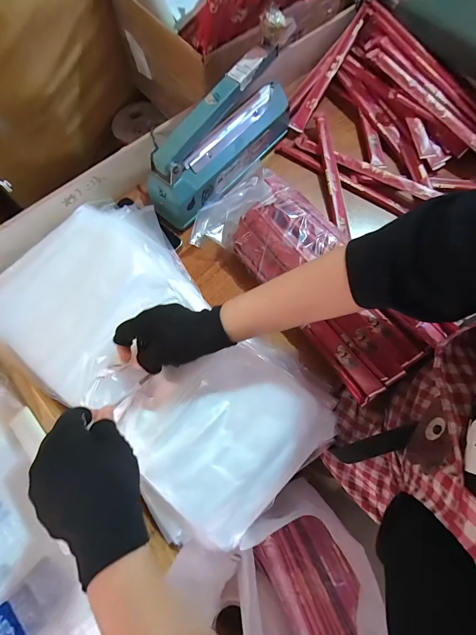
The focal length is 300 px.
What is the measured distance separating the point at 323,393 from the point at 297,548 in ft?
1.246

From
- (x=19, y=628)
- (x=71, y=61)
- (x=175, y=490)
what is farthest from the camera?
(x=71, y=61)

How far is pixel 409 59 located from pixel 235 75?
13.95 inches

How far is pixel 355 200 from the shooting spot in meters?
0.549

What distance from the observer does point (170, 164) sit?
42.6cm

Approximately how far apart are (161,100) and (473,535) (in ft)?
2.661

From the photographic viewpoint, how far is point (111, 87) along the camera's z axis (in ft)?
2.069

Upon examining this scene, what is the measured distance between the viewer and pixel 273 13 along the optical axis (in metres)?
0.418

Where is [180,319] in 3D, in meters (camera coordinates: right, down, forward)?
(-0.068, 0.002, 0.355)

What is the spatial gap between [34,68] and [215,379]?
0.607 meters

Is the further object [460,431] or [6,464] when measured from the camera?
[6,464]

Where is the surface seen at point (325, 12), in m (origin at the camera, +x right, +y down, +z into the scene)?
(0.167, -0.579, 0.566)

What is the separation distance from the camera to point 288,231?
1.473ft

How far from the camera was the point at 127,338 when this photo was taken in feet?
1.159

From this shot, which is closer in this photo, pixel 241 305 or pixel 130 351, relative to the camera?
pixel 241 305

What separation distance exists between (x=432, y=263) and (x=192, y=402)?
30.8cm

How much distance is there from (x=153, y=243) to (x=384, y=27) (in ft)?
1.972

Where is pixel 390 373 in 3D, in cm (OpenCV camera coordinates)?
(20.1, 7.3, 39.3)

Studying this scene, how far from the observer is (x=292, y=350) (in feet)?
1.487

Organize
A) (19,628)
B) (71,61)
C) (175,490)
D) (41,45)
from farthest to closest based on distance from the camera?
(71,61)
(41,45)
(19,628)
(175,490)

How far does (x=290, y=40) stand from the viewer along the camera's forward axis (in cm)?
55.3

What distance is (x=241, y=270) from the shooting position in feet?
1.615
